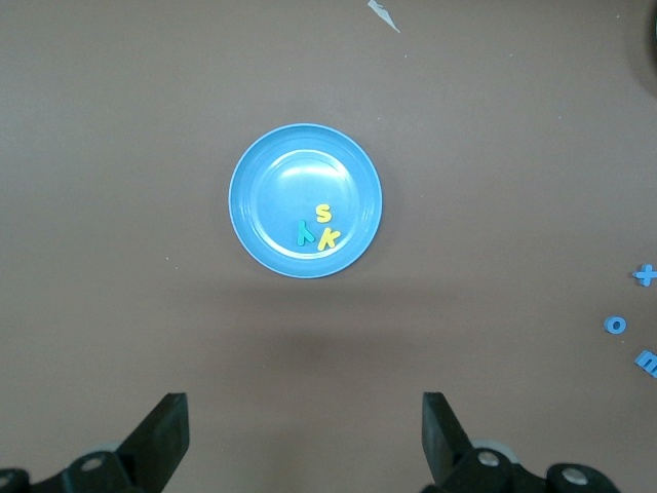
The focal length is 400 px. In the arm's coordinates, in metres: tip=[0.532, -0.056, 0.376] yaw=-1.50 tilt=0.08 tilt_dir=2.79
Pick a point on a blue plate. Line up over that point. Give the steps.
Blue plate: at (304, 195)
Where the gripper would land: (332, 253)
Error right in the image ≈ -0.037 m
Error up in the image ≈ 0.077 m
Image right, in the arm's axes = (cos(yaw), sin(yaw)) = (cos(-1.50), sin(-1.50)) = (0.071, -0.997)
Image up, in the arm's axes = (-sin(yaw), cos(yaw)) = (0.997, 0.071)
Move = error right × image right + error up × image up = -0.037 × (0.071, -0.997) + 0.077 × (0.997, 0.071) = (0.074, 0.042) m
Goal = tip + move = (0.532, -0.056) + (0.074, 0.042) = (0.606, -0.014) m
Distance to move = √(0.074² + 0.042²) = 0.085 m
Lined up to begin with (within 0.02 m)? 0.085 ≥ 0.02, so no
